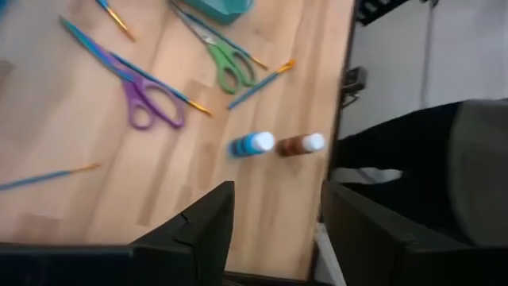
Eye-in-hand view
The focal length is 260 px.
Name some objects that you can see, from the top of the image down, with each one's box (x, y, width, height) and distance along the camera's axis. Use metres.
- green scissors: [170, 1, 86, 93], 0.451 m
- purple scissors: [60, 17, 124, 113], 0.374 m
- blue paintbrush: [227, 60, 68, 50], 0.518 m
- blue paint bottle: [228, 132, 47, 25], 0.369 m
- brown paint bottle: [275, 133, 50, 24], 0.409 m
- blue paintbrush: [0, 163, 100, 28], 0.300 m

